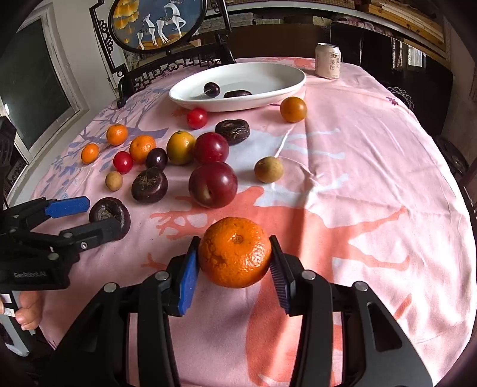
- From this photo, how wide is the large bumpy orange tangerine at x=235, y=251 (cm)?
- About 4.0 centimeters.
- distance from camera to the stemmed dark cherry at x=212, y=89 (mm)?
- About 288 millimeters.
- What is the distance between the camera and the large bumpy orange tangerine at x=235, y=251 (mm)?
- About 93 millimeters.
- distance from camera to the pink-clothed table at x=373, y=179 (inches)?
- About 5.8 inches.
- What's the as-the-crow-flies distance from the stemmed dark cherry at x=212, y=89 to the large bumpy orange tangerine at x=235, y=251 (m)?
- About 0.295 meters.
